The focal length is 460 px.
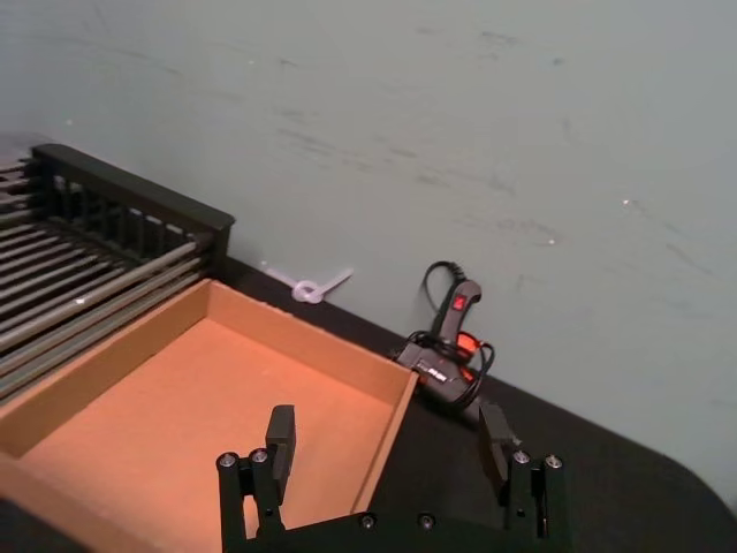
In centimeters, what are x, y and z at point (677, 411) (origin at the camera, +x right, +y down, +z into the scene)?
(26.9, 11.3, 39.5)

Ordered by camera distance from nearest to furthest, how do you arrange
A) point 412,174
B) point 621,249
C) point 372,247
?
point 621,249 < point 412,174 < point 372,247

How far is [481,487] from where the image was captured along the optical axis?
33.1 centimetres

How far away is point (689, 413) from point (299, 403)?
1.101 feet

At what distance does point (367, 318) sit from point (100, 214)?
28.8 centimetres

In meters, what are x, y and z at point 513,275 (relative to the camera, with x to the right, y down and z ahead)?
(0.126, -0.007, 0.403)

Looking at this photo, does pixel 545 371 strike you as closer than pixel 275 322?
No

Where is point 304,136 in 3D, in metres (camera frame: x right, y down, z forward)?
(-0.063, -0.139, 0.429)

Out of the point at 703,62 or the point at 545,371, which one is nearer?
the point at 703,62

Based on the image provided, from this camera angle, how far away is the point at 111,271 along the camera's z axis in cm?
42.4

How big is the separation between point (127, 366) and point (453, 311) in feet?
0.85

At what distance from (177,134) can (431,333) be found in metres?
0.34

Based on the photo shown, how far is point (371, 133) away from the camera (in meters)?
0.40

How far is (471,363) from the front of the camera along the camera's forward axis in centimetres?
42.5

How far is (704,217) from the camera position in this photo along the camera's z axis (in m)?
0.33

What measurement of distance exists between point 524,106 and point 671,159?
11.3 cm

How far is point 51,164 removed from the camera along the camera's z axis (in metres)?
0.42

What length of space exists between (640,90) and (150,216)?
40.4 centimetres

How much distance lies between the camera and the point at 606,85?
325 mm

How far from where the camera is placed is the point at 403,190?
16.23 inches

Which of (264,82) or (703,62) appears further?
(264,82)

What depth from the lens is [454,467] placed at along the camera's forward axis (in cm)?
34.2

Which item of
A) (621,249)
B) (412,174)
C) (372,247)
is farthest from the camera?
(372,247)
